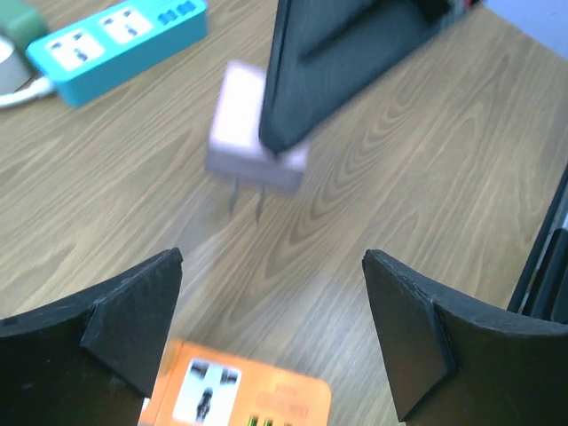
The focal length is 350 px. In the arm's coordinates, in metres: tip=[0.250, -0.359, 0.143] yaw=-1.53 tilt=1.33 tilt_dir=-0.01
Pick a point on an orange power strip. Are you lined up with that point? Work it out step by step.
Orange power strip: at (206, 386)
Spot straight below the gripper: (250, 310)
Error right in the picture ≈ -0.027 m
Error up in the picture ≈ -0.053 m
Picture right, in the arm's axes = (cos(yaw), sin(yaw)) = (cos(-1.53), sin(-1.53)) = (0.041, -0.999)
Picture up, in the arm's axes = (-sin(yaw), cos(yaw)) = (0.999, 0.041)
Move = error right · picture right + error up · picture up = -0.027 · (0.041, -0.999) + (-0.053) · (0.999, 0.041) = (-0.054, 0.025) m
Target = tip + move = (0.250, -0.359) + (-0.054, 0.025) = (0.196, -0.334) m
Distance to move = √((-0.054)² + 0.025²) = 0.060 m
Lined up (within 0.02 m)? 0.060 ≥ 0.02, so no
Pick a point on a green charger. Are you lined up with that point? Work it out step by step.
Green charger: at (22, 24)
Spot straight below the gripper: (250, 310)
Error right in the picture ≈ -0.192 m
Error up in the picture ≈ 0.208 m
Picture right, in the arm's axes = (cos(yaw), sin(yaw)) = (cos(-1.53), sin(-1.53)) = (0.041, -0.999)
Picture up, in the arm's axes = (-sin(yaw), cos(yaw)) = (0.999, 0.041)
Move = error right · picture right + error up · picture up = -0.192 · (0.041, -0.999) + 0.208 · (0.999, 0.041) = (0.200, 0.200) m
Target = tip + move = (0.250, -0.359) + (0.200, 0.200) = (0.450, -0.159) m
Distance to move = √(0.200² + 0.200²) = 0.283 m
Lined up (within 0.02 m)? 0.283 ≥ 0.02, so no
